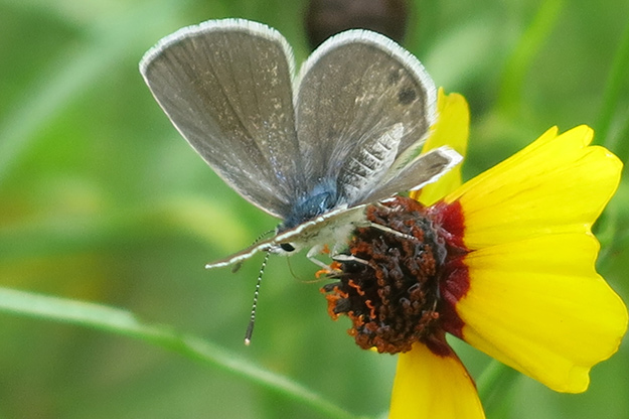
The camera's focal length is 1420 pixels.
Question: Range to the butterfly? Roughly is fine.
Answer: Around 8 cm

